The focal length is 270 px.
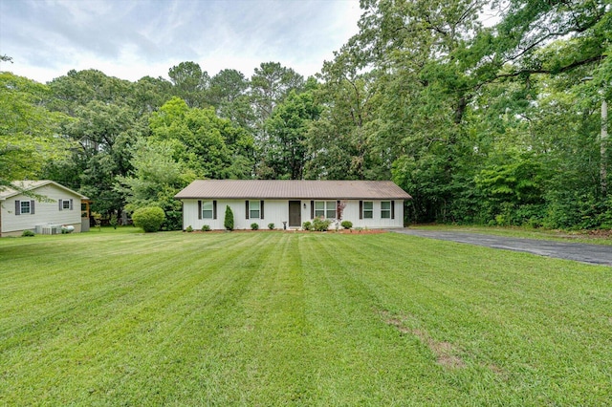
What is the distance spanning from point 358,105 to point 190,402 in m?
24.4

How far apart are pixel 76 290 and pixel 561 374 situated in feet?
19.8

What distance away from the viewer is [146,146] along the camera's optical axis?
18781 mm

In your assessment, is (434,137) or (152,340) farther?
(434,137)

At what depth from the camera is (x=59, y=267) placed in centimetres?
600

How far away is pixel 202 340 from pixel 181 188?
1739 cm

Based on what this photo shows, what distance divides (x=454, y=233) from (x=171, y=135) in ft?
74.3

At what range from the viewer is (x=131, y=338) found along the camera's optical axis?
2.71m

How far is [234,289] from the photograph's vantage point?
4219 mm

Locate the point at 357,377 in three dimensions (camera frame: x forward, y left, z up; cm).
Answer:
(205, -40, -135)

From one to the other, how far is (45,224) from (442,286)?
22.8 m

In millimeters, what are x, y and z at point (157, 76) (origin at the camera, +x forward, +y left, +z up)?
(31969, 17922, 15272)

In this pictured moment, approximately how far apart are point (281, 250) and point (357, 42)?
1570 centimetres

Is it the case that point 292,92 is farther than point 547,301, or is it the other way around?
point 292,92

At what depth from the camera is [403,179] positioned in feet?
60.0

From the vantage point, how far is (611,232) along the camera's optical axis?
9.43 metres

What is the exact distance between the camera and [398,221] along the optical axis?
16.9 metres

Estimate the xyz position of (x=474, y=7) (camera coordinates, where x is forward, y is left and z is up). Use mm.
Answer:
(14570, -9272, 10795)

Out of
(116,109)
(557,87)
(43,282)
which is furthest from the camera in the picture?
(116,109)

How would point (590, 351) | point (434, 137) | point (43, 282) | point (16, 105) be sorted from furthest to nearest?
point (434, 137)
point (16, 105)
point (43, 282)
point (590, 351)

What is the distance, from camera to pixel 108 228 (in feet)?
69.7

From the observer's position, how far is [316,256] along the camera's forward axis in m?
7.00

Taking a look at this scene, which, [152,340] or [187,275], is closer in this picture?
[152,340]
